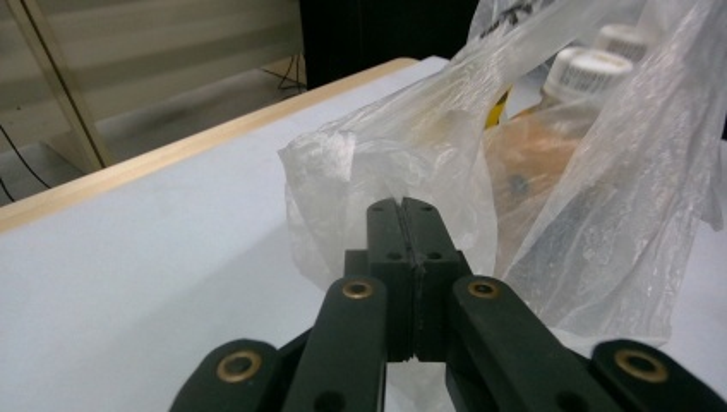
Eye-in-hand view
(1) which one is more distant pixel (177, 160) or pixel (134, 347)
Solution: It would be pixel (177, 160).
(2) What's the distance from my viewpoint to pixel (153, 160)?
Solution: Its depth is about 40.3 cm.
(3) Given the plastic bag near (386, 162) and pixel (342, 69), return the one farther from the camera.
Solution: That's pixel (342, 69).
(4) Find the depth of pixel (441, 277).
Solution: Close to 7.9 cm.
